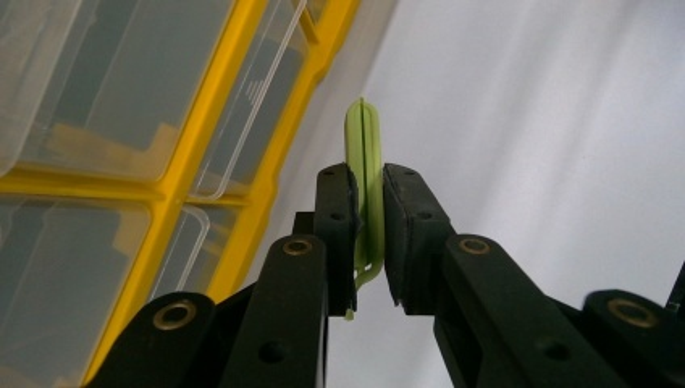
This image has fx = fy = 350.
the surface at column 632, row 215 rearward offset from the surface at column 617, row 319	17.8 cm
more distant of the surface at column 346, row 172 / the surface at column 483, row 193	the surface at column 483, row 193
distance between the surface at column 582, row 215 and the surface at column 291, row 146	21.1 cm
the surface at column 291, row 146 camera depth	26.7 cm
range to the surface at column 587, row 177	23.9 cm
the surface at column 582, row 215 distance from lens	23.9 cm
